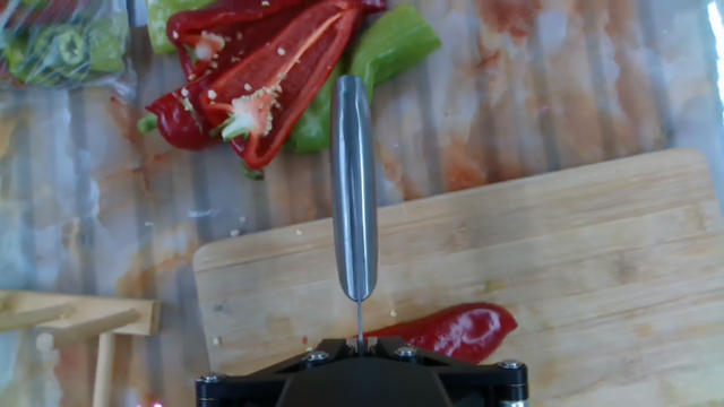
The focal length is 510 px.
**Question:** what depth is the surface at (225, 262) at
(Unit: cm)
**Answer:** 32.9 centimetres

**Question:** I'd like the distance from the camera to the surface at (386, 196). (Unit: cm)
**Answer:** 34.8 centimetres

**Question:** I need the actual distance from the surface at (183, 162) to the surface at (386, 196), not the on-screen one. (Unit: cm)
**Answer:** 14.1 centimetres

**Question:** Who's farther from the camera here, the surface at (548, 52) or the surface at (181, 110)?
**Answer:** the surface at (548, 52)

